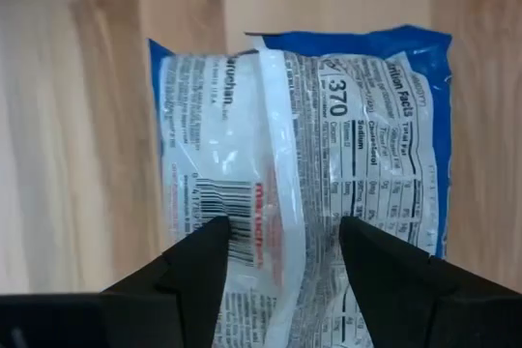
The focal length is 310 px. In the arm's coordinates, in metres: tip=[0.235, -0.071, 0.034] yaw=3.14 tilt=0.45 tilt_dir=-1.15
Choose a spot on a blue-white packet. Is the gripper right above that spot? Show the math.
Blue-white packet: at (302, 164)
Where the gripper would land: (285, 231)
Offset right in the picture ≈ 0.006 m
Offset up in the picture ≈ 0.023 m
Picture right, in the arm's axes = (cos(yaw), sin(yaw)) = (cos(3.14), sin(3.14)) = (-1.000, 0.002)
Picture up, in the arm's axes = (-sin(yaw), cos(yaw)) = (-0.002, -1.000)
Move = offset right * picture right + offset up * picture up = 0.006 * (-1.000, 0.002) + 0.023 * (-0.002, -1.000) = (-0.006, -0.023) m
Target = tip + move = (0.235, -0.071) + (-0.006, -0.023) = (0.229, -0.094) m
Length of the move = sqrt((-0.006)^2 + (-0.023)^2) = 0.024 m
Lined up (within 0.02 m)? 0.024 >= 0.02, so no
